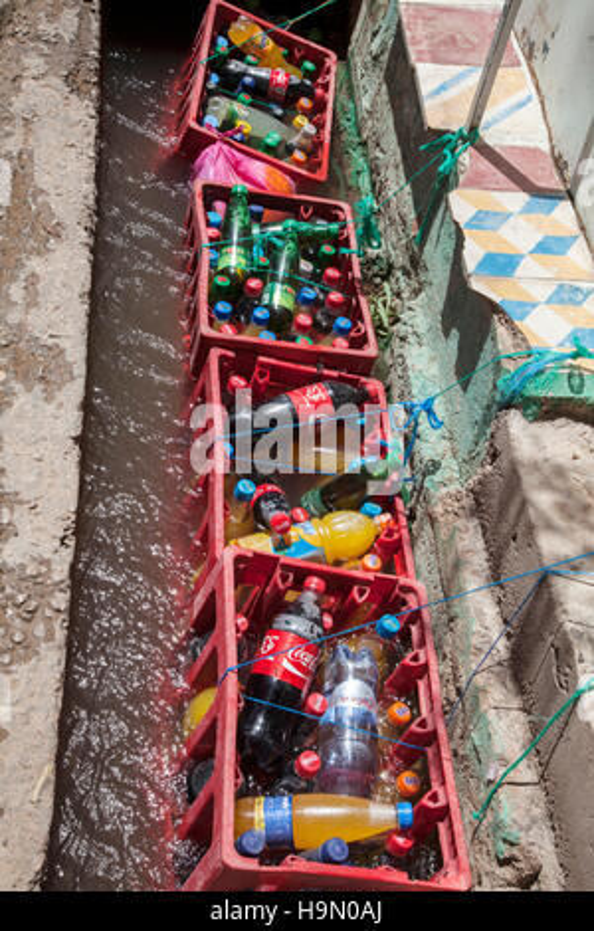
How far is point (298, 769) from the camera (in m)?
2.88
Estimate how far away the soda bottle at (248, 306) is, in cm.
441.8
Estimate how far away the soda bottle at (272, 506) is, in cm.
358.2
